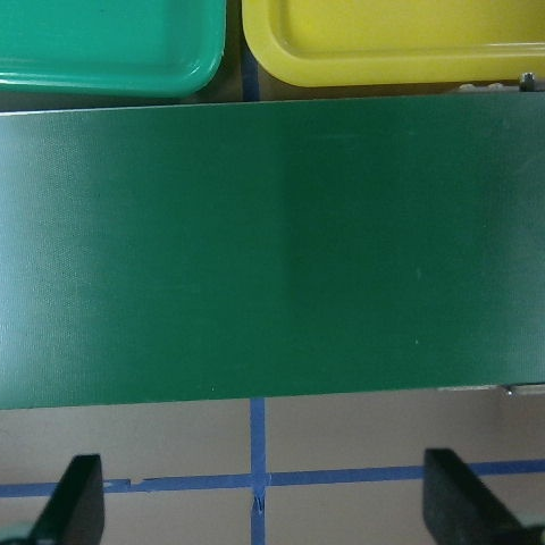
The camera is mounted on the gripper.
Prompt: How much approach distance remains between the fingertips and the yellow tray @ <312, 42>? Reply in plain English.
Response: The forward offset of the yellow tray @ <312, 42> from the gripper's fingertips along the gripper's axis is 0.17 m.

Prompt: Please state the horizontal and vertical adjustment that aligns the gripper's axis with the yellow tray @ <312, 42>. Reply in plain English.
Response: Pointing the fingers straight at the yellow tray @ <312, 42> calls for a shift of 0.04 m right and 0.18 m up.

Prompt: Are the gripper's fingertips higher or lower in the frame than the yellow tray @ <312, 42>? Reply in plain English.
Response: The gripper's fingertips are lower in the frame.

